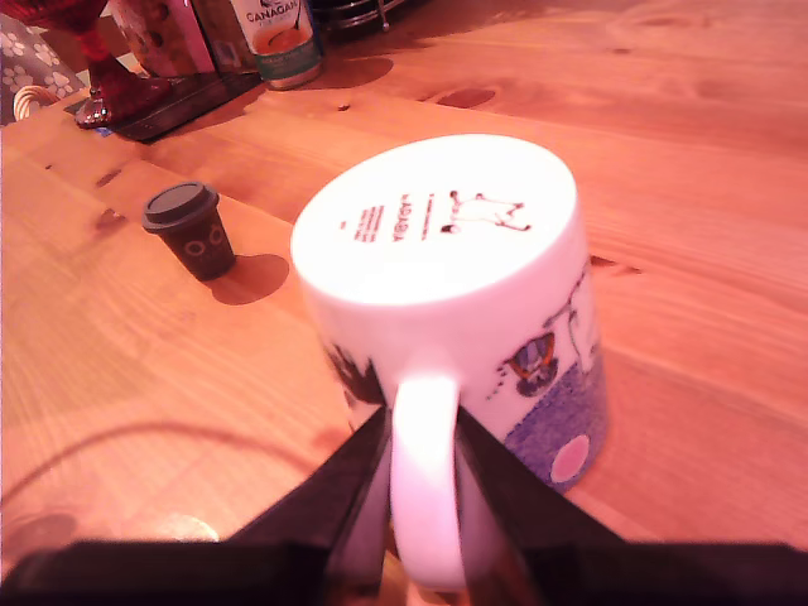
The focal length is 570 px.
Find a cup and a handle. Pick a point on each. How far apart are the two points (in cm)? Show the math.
Cup: at (442, 259), depth: about 12.1 cm
Handle: at (424, 410), depth: about 11.9 cm
Difference in the image plane: about 3.2 cm
Depth difference = 12.1 - 11.9 = 0.2 cm
Straight-line distance = sqrt(difference in the image plane^2 + depth difference^2) = sqrt(3.2^2 + 0.2^2) = 3.2 cm
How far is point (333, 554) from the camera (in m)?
0.08
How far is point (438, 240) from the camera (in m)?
0.13
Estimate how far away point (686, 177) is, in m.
0.26
